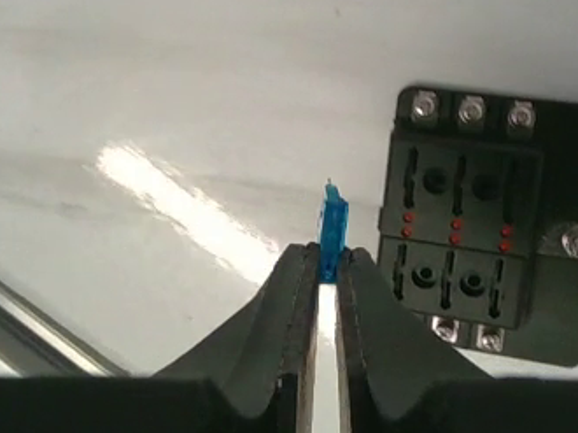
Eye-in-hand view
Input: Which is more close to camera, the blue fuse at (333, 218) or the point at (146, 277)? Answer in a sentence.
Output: Between the point at (146, 277) and the blue fuse at (333, 218), the nearer to the camera turns out to be the blue fuse at (333, 218).
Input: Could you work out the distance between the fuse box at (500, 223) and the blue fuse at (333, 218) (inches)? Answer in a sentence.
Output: The Euclidean distance from the fuse box at (500, 223) to the blue fuse at (333, 218) measures 3.1 inches.
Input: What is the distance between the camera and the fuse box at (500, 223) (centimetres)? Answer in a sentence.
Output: The range from the camera to the fuse box at (500, 223) is 20.5 centimetres.
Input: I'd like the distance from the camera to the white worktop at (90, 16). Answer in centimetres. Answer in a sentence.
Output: The distance between the lens and the white worktop at (90, 16) is 25.7 centimetres.
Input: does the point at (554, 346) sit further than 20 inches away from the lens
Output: Nope.
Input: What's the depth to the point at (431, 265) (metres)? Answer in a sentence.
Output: Looking through the camera, the point at (431, 265) is about 0.214 metres away.
